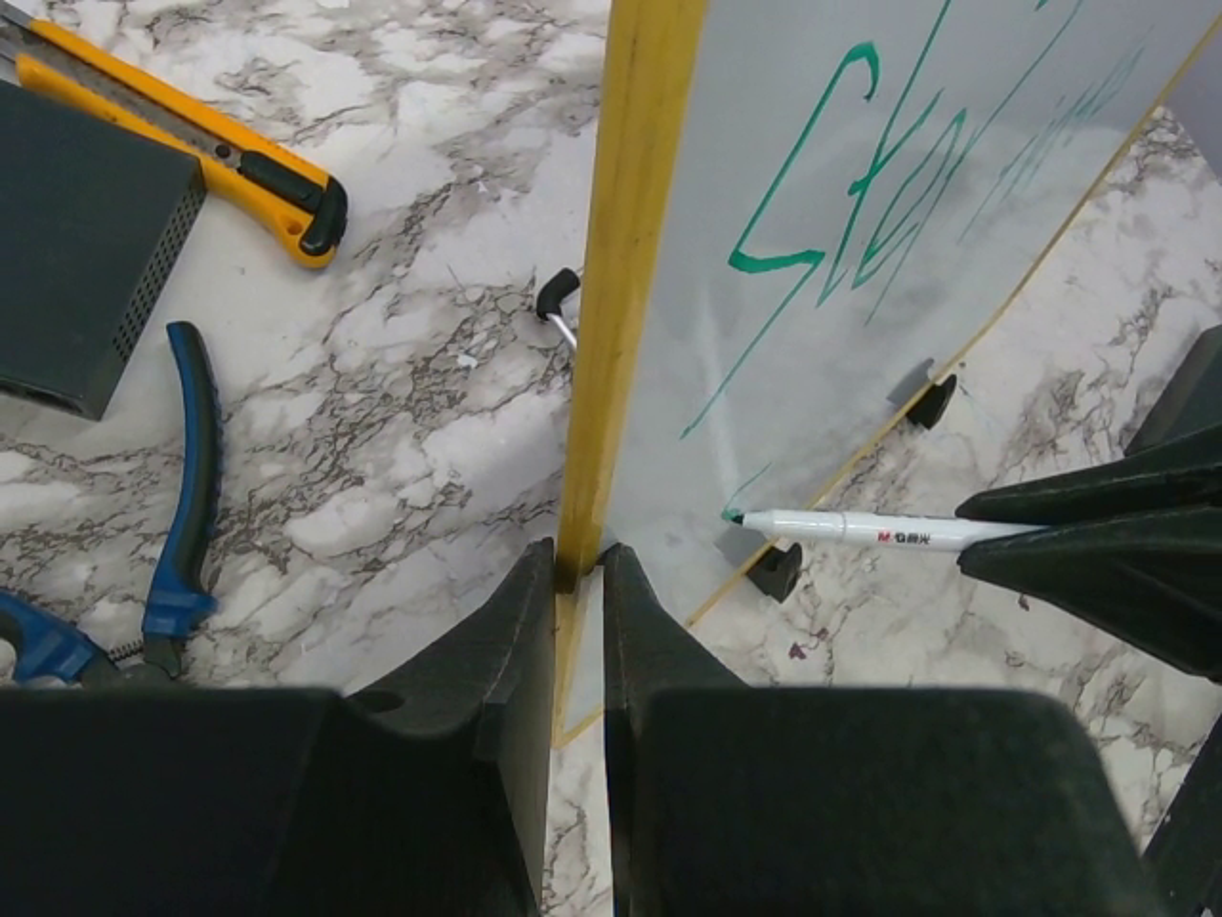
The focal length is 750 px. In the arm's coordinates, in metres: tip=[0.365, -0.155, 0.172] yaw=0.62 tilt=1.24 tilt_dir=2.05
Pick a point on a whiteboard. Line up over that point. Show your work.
Whiteboard: at (884, 161)
Where the gripper would land: (583, 562)
Error right in the image ≈ 0.026 m
Error up in the image ≈ 0.053 m
Image right, in the arm's axes = (cos(yaw), sin(yaw)) = (cos(0.62), sin(0.62)) = (0.814, 0.581)
Image up, in the arm's axes = (-sin(yaw), cos(yaw)) = (-0.581, 0.814)
Move = error right · image right + error up · image up = 0.026 · (0.814, 0.581) + 0.053 · (-0.581, 0.814) = (-0.010, 0.058) m
Goal = tip + move = (0.365, -0.155) + (-0.010, 0.058) = (0.355, -0.097) m
Distance to move = √((-0.010)² + 0.058²) = 0.059 m
Lined up to begin with (within 0.02 m)? 0.059 ≥ 0.02, so no
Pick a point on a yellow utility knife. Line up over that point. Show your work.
Yellow utility knife: at (287, 191)
Where the gripper would land: (583, 562)
Error right in the image ≈ -0.079 m
Error up in the image ≈ 0.162 m
Image right, in the arm's axes = (cos(yaw), sin(yaw)) = (cos(0.62), sin(0.62)) = (0.814, 0.581)
Image up, in the arm's axes = (-sin(yaw), cos(yaw)) = (-0.581, 0.814)
Move = error right · image right + error up · image up = -0.079 · (0.814, 0.581) + 0.162 · (-0.581, 0.814) = (-0.158, 0.086) m
Goal = tip + move = (0.365, -0.155) + (-0.158, 0.086) = (0.207, -0.069) m
Distance to move = √((-0.158)² + 0.086²) = 0.180 m
Lined up to begin with (within 0.02 m)? 0.180 ≥ 0.02, so no
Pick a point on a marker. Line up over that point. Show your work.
Marker: at (867, 530)
Where the gripper would land: (583, 562)
Error right in the image ≈ 0.098 m
Error up in the image ≈ 0.024 m
Image right, in the arm's axes = (cos(yaw), sin(yaw)) = (cos(0.62), sin(0.62)) = (0.814, 0.581)
Image up, in the arm's axes = (-sin(yaw), cos(yaw)) = (-0.581, 0.814)
Move = error right · image right + error up · image up = 0.098 · (0.814, 0.581) + 0.024 · (-0.581, 0.814) = (0.066, 0.076) m
Goal = tip + move = (0.365, -0.155) + (0.066, 0.076) = (0.431, -0.079) m
Distance to move = √(0.066² + 0.076²) = 0.101 m
Lined up to begin with (within 0.02 m)? 0.101 ≥ 0.02, so no
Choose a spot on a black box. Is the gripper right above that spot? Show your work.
Black box: at (100, 201)
Where the gripper would land: (583, 562)
Error right in the image ≈ -0.137 m
Error up in the image ≈ 0.139 m
Image right, in the arm's axes = (cos(yaw), sin(yaw)) = (cos(0.62), sin(0.62)) = (0.814, 0.581)
Image up, in the arm's axes = (-sin(yaw), cos(yaw)) = (-0.581, 0.814)
Move = error right · image right + error up · image up = -0.137 · (0.814, 0.581) + 0.139 · (-0.581, 0.814) = (-0.192, 0.034) m
Goal = tip + move = (0.365, -0.155) + (-0.192, 0.034) = (0.173, -0.121) m
Distance to move = √((-0.192)² + 0.034²) = 0.195 m
Lined up (within 0.02 m)? 0.195 ≥ 0.02, so no
